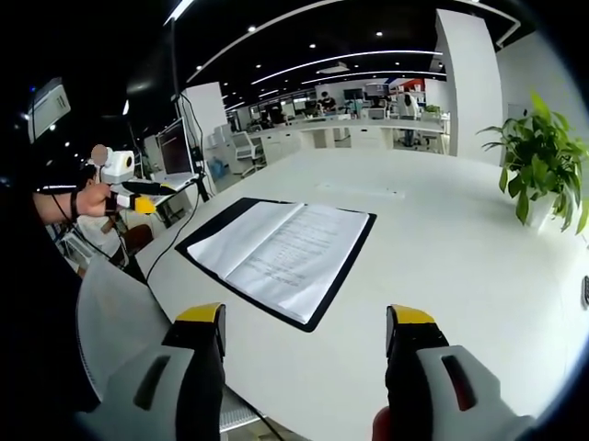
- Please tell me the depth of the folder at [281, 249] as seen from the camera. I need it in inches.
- About 15.2 inches
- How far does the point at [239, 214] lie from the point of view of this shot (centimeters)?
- About 58.4 centimeters
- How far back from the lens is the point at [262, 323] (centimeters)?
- About 26.0 centimeters
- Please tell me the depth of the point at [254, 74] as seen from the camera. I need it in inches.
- About 167.2 inches
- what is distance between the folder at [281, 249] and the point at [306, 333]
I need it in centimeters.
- About 18.5 centimeters
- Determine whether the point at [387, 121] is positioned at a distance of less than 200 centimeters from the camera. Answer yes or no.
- No
